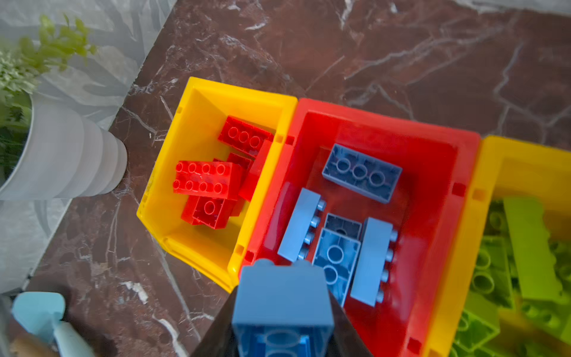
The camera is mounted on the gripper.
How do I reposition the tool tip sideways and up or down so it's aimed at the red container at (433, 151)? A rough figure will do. right by 4 inches; up by 2 inches
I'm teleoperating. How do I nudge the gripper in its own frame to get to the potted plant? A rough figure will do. left by 10 inches; up by 0 inches; forward by 7 inches
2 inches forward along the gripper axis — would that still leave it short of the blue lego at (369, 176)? yes
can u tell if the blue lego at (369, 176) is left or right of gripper right
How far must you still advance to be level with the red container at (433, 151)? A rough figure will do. around 3 inches
